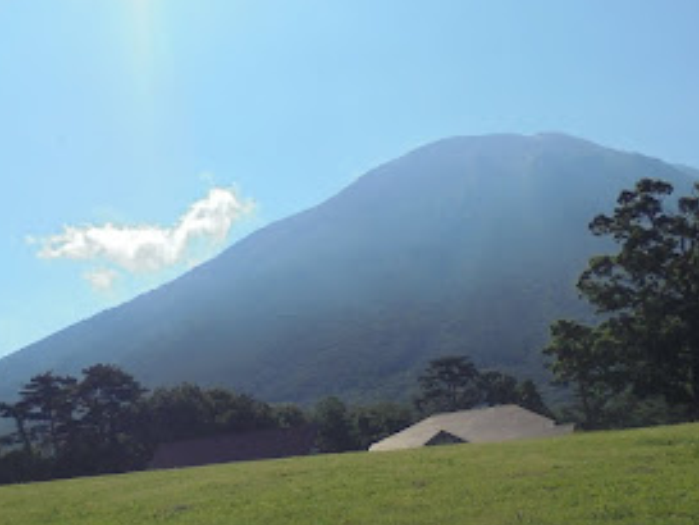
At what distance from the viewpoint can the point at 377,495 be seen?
17871mm

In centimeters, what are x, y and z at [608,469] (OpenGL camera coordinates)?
(508, -409, -1828)

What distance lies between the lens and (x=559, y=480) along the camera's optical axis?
17472mm

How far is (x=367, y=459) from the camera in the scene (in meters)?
27.2

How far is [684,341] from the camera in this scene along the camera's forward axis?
173 ft

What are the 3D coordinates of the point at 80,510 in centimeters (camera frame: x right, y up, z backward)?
(-583, -542, -2041)

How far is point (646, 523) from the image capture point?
13.1 meters

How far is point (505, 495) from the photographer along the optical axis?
16.4 meters

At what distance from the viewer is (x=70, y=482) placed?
1216 inches

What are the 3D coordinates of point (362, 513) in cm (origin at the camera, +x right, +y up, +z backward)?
(22, -434, -1607)

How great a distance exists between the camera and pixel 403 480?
780 inches

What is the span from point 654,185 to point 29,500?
44711 mm

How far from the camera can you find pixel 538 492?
16313mm

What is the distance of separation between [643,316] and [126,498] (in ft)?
129
